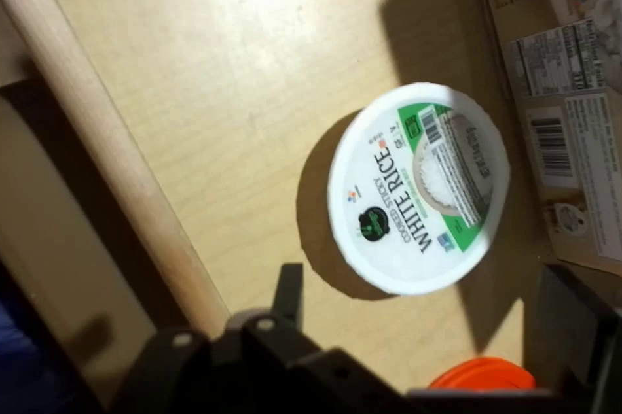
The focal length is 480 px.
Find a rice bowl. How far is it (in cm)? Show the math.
Location: (406, 191)
Edges: (390, 293), (442, 85)
Size in pixels = √((442 - 390)² + (293 - 85)²) = 214 px
Physical size ≈ 13.9 cm
Distance from the camera = focal length × physical size / size in pixels = 480 × 13.9 / 214 = 31.2 cm
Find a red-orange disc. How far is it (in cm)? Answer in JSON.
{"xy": [484, 374], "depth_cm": 38.9}
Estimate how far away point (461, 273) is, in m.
0.340
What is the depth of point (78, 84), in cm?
25.4
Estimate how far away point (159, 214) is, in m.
0.282
